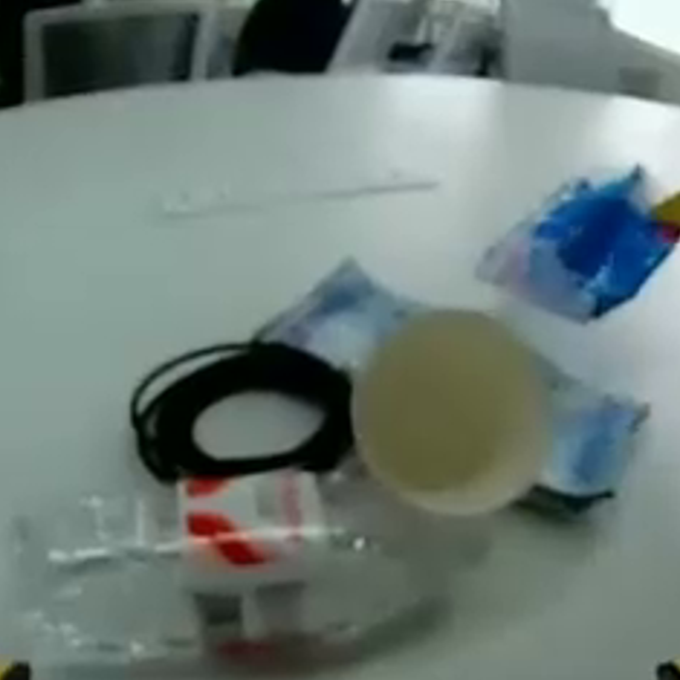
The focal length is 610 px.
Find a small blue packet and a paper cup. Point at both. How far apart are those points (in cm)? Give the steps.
Small blue packet: at (583, 256), depth ≈ 35.0 cm
Paper cup: at (452, 429), depth ≈ 20.4 cm
Difference across the image ≈ 15.3 cm
Depth difference = 35.0 − 20.4 = 14.6 cm
Total distance = √(difference across the image² + depth difference²) = √(15.3² + 14.6²) = 21.1 cm
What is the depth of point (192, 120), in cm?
76.2
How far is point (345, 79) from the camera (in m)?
1.049
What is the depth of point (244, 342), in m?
0.334
